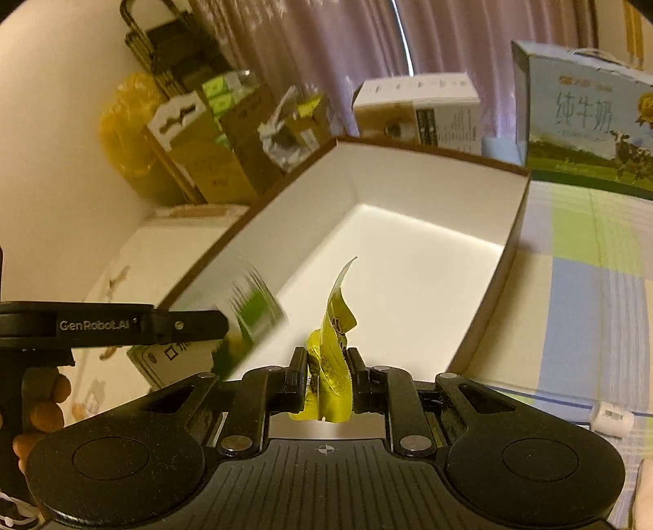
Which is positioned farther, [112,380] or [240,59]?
[240,59]

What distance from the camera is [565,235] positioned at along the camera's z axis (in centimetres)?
29.7

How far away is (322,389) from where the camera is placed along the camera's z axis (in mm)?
116

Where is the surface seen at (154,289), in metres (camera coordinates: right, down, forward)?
(-0.590, 0.035, 0.940)

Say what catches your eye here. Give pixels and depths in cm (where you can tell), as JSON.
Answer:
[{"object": "checked tablecloth", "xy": [592, 265]}, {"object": "small white bottle", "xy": [612, 418]}, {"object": "crumpled yellow snack pouch", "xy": [333, 351], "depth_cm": 12.1}, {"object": "green carton", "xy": [253, 310]}]

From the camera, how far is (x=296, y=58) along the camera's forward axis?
1.220 m

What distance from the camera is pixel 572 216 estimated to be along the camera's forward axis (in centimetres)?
30.8

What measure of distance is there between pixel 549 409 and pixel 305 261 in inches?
12.86

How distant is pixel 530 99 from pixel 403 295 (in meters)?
0.313

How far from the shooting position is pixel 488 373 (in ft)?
0.799

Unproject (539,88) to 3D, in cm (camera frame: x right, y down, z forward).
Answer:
(27.3, -24.3, 25.5)

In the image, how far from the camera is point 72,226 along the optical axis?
3.287ft

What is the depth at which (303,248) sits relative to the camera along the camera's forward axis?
0.381 m

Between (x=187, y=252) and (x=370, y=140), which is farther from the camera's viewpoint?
(x=187, y=252)

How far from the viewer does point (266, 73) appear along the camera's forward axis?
1.362 m

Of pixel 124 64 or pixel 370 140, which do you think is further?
pixel 124 64

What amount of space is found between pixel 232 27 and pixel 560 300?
71.92 inches

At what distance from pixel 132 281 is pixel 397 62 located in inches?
57.41
